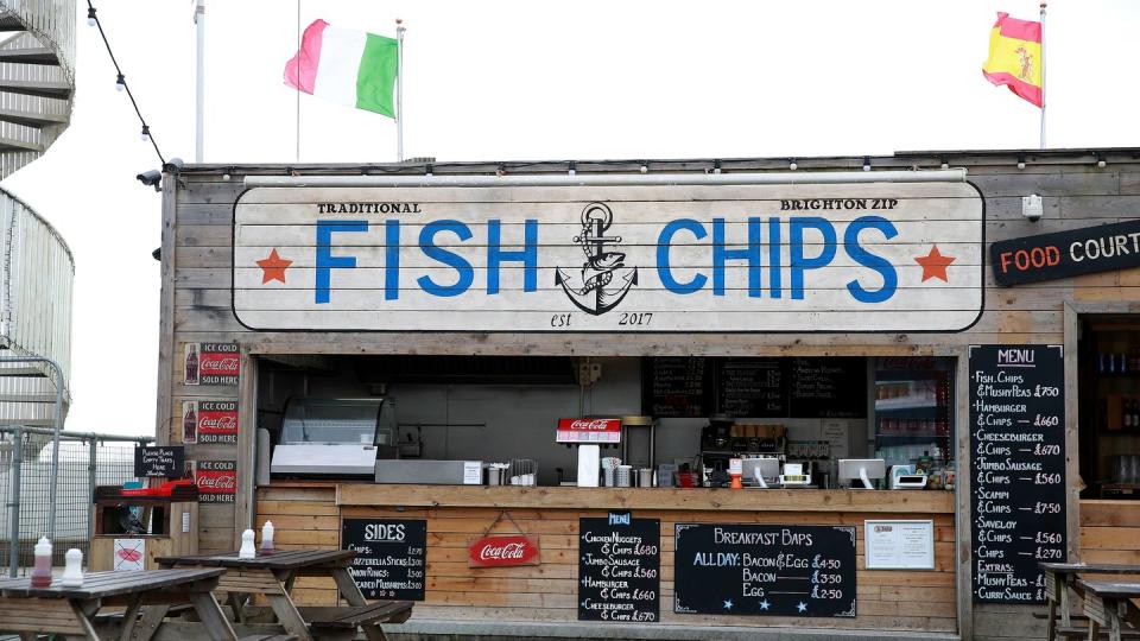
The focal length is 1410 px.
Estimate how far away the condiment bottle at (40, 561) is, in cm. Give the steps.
Opposite edges: (42, 536), (41, 587)
Actual span ~ 21.9 cm
Apparent span = sqrt((42 - 41)**2 + (587 - 536)**2) = 51 px
Distance = focal length * actual span / apparent span = 1410 * 21.9 / 51 = 605.5 cm
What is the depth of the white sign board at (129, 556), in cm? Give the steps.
Opposite edges: (113, 554), (145, 554)
Actual span ~ 22.5 cm
Apparent span = 145 - 113 = 32 px
Distance = focal length * actual span / apparent span = 1410 * 22.5 / 32 = 991.4 cm
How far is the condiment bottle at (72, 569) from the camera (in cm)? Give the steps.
Opposite edges: (76, 548), (71, 586)
Actual span ~ 16.5 cm
Apparent span = sqrt((76 - 71)**2 + (586 - 548)**2) = 38 px
Distance = focal length * actual span / apparent span = 1410 * 16.5 / 38 = 612.2 cm
